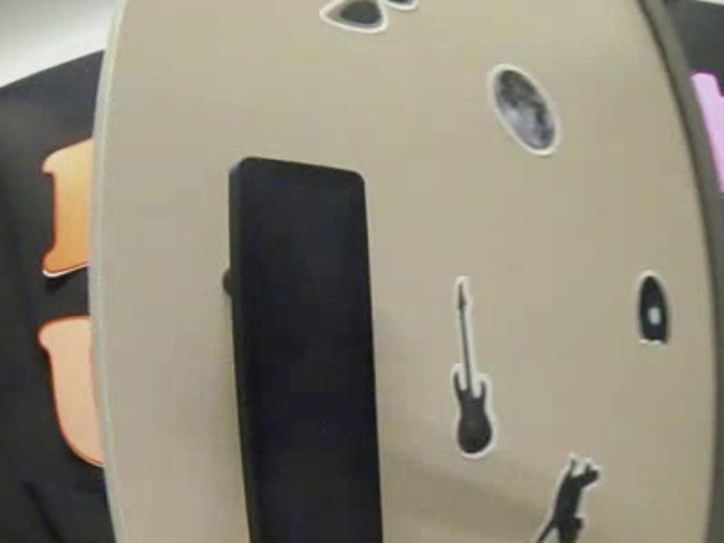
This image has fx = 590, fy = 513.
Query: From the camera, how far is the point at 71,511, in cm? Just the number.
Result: 79.0
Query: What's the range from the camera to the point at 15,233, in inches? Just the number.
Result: 37.7
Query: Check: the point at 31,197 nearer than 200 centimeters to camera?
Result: yes
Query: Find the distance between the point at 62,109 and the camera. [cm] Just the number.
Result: 104.0
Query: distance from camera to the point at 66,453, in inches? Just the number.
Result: 32.0
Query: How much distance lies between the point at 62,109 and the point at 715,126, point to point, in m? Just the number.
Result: 1.142
